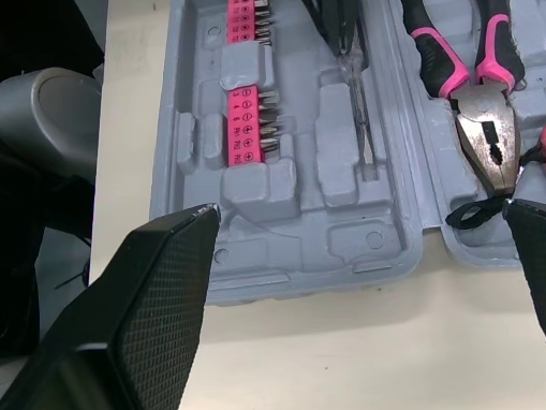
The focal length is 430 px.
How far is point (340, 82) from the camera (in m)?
0.224
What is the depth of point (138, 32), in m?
0.269
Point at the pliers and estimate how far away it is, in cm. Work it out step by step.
Pixel: (485, 115)
Opposite edges: (424, 84), (520, 59)
Size in pixels = √((520 − 424)² + (84 − 59)²) = 99 px
Real size ≈ 4.8 cm
Distance = focal length × real size / size in pixels = 430 × 4.8 / 99 = 20.8 cm
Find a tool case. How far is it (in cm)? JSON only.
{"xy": [309, 228], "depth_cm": 19.3}
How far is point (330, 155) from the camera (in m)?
0.197
